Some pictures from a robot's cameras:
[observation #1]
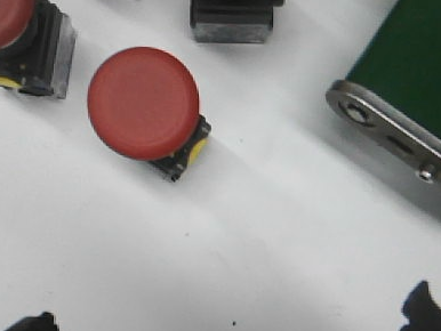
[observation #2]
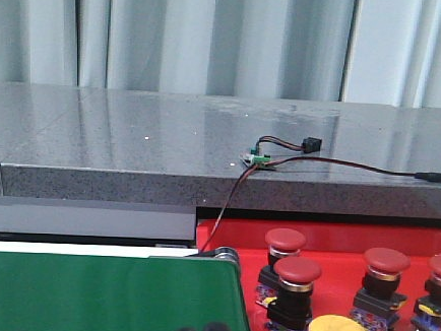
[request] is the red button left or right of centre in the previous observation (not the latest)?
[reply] left
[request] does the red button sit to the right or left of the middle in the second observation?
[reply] right
